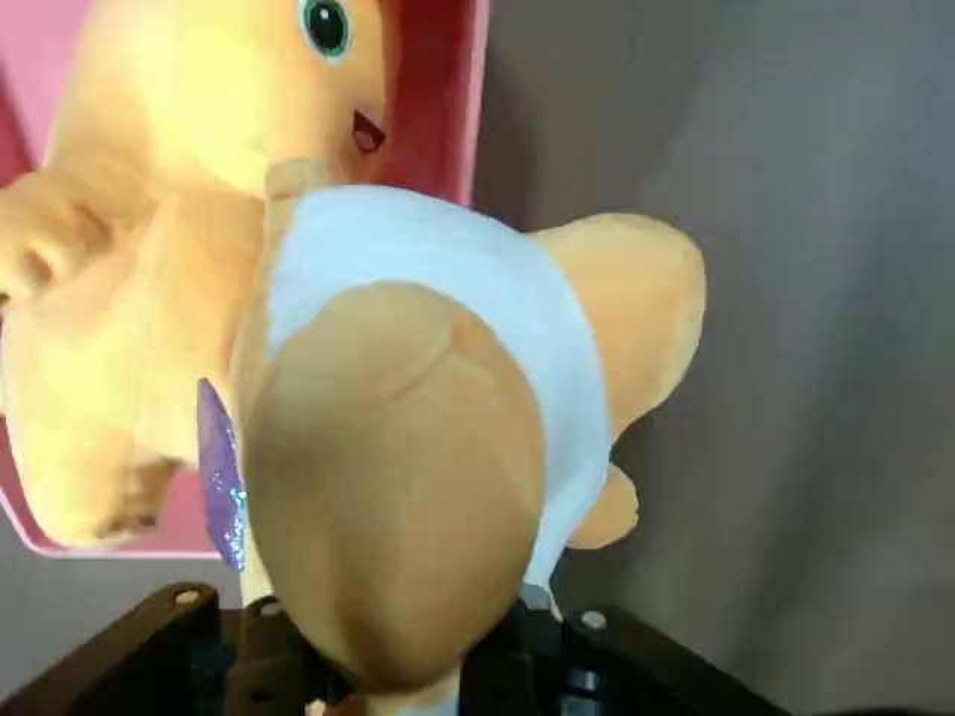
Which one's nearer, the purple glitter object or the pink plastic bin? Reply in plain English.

The purple glitter object sits closer.

